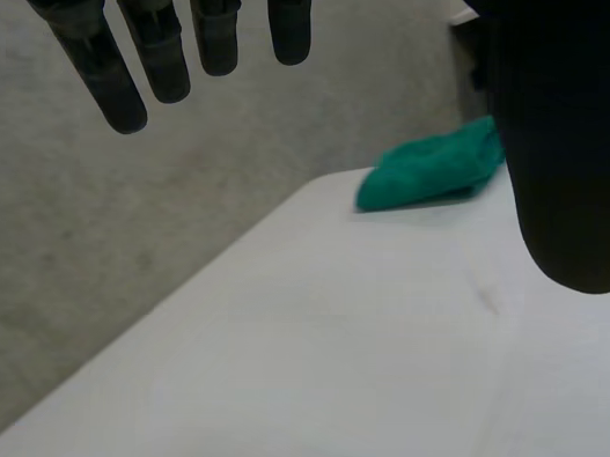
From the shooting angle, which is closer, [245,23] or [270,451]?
[270,451]

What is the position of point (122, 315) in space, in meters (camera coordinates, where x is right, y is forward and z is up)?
(-0.274, 0.679, -0.130)

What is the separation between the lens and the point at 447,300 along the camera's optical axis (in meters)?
0.432

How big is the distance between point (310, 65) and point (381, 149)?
12.83 inches

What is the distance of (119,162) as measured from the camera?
0.688 metres

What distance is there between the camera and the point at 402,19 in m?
1.366

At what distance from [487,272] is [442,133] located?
46.86 inches

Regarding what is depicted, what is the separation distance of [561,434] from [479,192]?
1.263 ft

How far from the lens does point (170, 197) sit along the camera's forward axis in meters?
0.750

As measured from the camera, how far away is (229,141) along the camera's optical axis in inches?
33.48

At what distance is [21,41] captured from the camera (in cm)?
59.5

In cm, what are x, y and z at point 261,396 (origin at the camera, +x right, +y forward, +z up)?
(-4.0, 41.3, -15.3)

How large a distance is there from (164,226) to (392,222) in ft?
1.203

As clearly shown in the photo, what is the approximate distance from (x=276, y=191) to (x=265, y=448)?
62.9 centimetres

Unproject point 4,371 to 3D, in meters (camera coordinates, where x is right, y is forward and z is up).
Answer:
(-0.376, 0.562, -0.179)

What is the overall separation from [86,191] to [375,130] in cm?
79.6

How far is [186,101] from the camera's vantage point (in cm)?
78.2

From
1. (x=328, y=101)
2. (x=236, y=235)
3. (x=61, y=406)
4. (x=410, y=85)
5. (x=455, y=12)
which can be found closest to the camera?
(x=61, y=406)

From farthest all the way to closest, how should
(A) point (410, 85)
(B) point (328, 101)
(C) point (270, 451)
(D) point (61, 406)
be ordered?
1. (A) point (410, 85)
2. (B) point (328, 101)
3. (D) point (61, 406)
4. (C) point (270, 451)

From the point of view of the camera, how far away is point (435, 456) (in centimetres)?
29.1

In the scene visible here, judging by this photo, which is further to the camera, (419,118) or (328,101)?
(419,118)

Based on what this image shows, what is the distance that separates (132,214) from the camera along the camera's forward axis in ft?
2.295

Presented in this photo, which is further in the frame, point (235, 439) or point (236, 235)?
point (236, 235)
